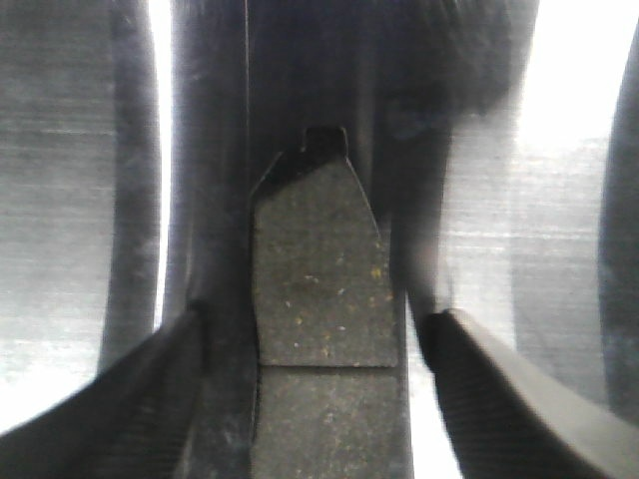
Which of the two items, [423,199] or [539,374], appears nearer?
[539,374]

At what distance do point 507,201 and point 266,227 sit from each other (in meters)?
0.06

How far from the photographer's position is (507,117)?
0.12 metres

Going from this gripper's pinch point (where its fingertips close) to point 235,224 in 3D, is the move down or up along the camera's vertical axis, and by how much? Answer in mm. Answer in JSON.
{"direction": "up", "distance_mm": 30}

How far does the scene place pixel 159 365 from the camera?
0.293 feet

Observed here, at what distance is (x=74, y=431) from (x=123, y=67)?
80 millimetres

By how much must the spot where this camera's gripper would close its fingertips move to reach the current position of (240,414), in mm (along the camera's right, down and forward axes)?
(-20, 19, 7)

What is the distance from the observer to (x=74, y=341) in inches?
4.84

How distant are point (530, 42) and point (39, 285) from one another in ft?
0.42

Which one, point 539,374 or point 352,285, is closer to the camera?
point 539,374

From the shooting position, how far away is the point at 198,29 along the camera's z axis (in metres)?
0.11

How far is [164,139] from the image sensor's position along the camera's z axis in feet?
0.39

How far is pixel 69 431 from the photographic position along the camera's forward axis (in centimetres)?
6.9

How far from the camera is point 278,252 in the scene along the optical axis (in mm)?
117

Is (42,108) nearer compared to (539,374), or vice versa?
(539,374)

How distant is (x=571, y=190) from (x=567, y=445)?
0.233 ft

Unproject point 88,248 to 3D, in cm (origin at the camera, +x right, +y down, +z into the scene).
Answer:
(-5.5, 0.6, 11.9)

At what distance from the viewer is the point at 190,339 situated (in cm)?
10.3

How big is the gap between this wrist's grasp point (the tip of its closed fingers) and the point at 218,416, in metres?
0.03

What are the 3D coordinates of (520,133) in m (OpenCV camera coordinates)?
(0.048, -0.021, 0.118)

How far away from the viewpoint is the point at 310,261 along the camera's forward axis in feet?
0.38

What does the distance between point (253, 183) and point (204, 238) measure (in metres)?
0.02

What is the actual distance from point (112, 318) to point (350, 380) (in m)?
0.06

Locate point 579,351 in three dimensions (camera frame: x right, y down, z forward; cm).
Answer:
(6.6, 3.2, 12.5)

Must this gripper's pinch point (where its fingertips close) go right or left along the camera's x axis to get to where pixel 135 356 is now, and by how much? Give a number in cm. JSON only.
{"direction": "left", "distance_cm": 3.4}
